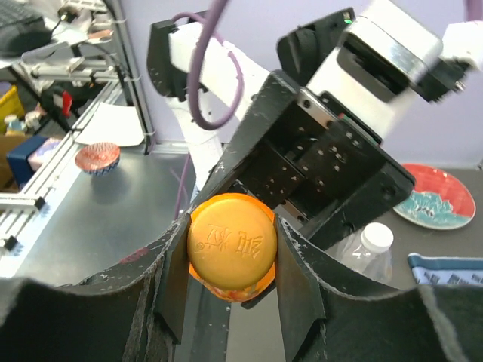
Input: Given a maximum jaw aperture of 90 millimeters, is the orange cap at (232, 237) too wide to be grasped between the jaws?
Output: no
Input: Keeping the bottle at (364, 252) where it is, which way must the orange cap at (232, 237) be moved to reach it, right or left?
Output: right
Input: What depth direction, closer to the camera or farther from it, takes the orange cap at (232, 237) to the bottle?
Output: farther
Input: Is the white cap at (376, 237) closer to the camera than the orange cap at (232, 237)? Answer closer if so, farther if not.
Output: farther
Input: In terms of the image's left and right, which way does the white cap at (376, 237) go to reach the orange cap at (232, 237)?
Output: left
